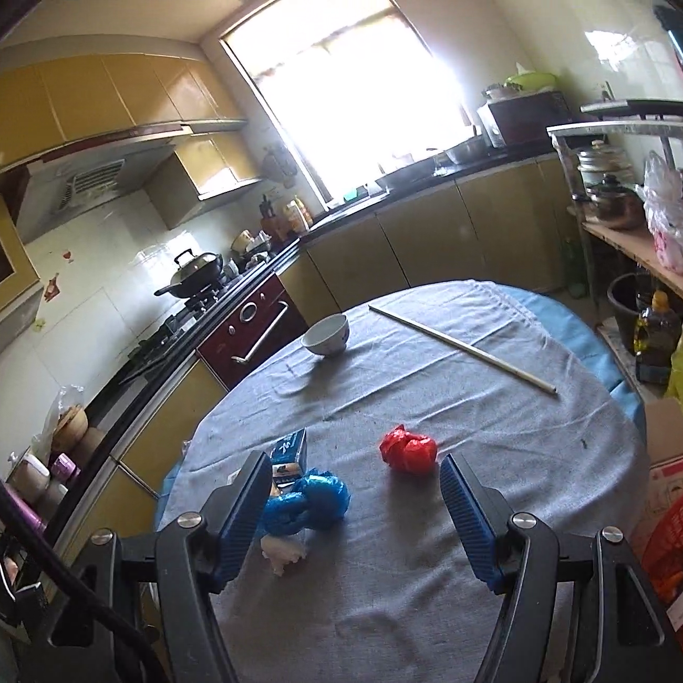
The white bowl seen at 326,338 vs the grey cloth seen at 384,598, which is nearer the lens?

the grey cloth

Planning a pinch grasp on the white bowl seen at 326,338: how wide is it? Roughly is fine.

about 0.10 m

